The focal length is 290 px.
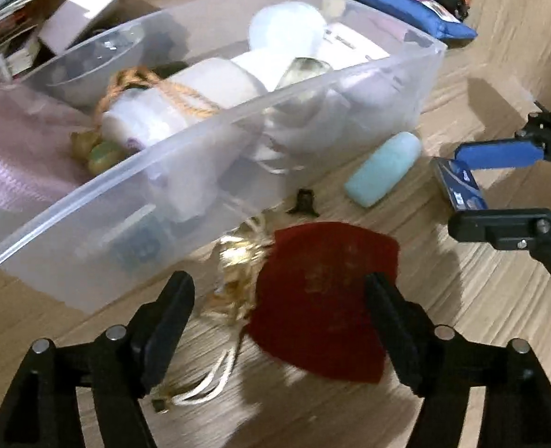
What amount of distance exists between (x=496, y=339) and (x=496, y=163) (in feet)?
0.34

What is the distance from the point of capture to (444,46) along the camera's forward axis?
0.430 feet

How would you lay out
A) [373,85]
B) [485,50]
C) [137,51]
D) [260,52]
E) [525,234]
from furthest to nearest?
[485,50] → [137,51] → [260,52] → [373,85] → [525,234]

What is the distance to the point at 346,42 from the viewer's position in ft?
0.43

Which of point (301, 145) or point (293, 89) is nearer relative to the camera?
point (293, 89)

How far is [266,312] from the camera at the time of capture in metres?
0.13

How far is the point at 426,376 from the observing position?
62 millimetres

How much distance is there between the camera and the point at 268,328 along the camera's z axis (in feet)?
0.41

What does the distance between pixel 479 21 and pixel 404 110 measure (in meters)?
0.30

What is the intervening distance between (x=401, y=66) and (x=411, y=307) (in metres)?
0.13

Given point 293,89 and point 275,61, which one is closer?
point 293,89

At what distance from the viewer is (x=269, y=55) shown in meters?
0.15

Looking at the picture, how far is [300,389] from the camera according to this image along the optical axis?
0.380 feet

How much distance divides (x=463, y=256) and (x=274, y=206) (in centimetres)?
12.0

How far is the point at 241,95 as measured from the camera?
0.418ft

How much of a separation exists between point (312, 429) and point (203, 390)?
53 mm

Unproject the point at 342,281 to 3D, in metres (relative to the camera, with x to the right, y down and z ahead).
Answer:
(0.032, 0.028, 0.133)

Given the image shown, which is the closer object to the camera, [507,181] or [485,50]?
[507,181]

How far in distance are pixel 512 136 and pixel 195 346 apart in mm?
318

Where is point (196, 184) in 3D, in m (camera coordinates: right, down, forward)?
(-0.032, -0.016, 0.112)

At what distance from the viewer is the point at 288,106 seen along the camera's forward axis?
10.9cm

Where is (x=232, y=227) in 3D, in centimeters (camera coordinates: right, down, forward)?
(-2.4, 0.2, 15.6)

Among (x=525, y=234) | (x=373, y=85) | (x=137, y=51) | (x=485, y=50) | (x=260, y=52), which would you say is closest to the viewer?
(x=525, y=234)
